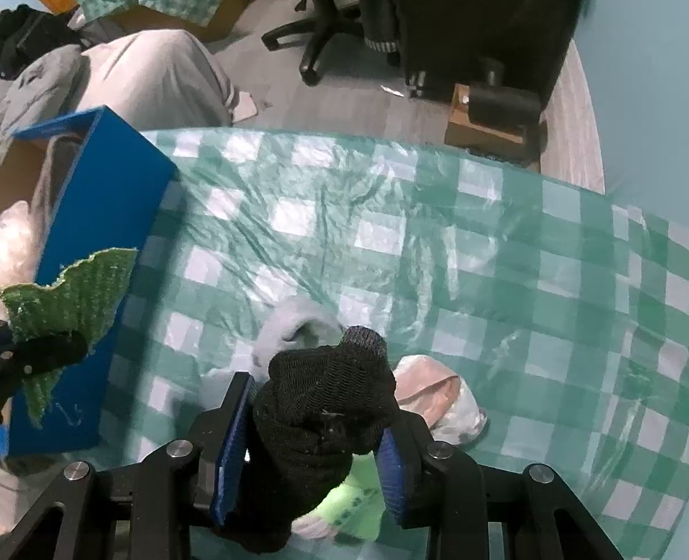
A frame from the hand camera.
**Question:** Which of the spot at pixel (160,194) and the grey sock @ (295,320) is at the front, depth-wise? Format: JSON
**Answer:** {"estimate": "grey sock @ (295,320)"}

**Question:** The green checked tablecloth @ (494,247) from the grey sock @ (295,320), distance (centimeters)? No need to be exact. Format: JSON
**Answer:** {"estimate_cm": 15}

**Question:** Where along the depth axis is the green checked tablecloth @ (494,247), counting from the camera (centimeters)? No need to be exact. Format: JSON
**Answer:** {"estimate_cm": 24}

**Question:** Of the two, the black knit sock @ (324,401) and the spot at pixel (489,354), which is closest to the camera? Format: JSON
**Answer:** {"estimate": "black knit sock @ (324,401)"}

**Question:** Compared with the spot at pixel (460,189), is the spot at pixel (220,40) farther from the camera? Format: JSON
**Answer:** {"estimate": true}

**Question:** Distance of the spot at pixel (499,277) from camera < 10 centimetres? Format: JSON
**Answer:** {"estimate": false}

